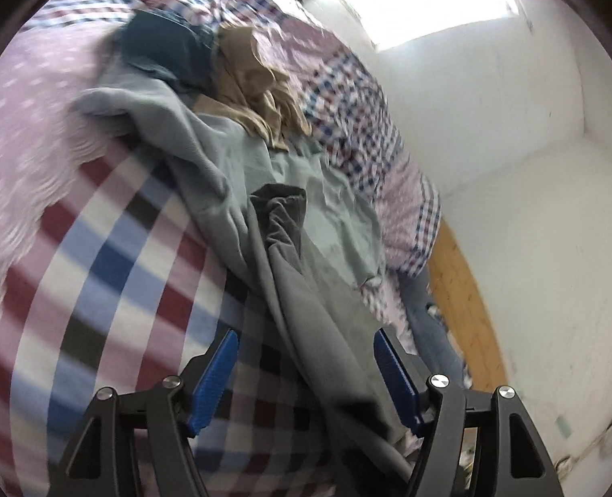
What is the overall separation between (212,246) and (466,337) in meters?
1.31

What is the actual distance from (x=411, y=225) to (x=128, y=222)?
100.2cm

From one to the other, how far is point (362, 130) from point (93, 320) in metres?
0.95

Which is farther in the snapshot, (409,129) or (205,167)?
(409,129)

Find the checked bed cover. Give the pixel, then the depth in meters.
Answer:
(107, 270), 0.108 meters

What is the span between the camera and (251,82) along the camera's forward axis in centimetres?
30.7

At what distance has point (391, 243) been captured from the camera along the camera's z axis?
93.6 centimetres

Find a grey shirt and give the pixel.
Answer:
(316, 295)

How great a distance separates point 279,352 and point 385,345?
137mm

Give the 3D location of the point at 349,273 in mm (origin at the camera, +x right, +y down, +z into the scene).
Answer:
(87, 49, 493)

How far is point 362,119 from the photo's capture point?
0.81 metres

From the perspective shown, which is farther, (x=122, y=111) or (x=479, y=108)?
(x=479, y=108)

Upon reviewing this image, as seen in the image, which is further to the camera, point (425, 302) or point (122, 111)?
point (425, 302)

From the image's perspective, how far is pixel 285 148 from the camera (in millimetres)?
425

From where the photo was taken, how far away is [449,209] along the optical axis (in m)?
1.55

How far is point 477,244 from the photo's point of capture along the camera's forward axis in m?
1.29

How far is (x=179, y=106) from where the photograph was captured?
142 millimetres

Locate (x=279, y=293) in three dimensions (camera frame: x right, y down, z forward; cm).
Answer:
(-1.8, 3.0, 16.7)

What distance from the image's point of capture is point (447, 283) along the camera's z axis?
1.25 metres
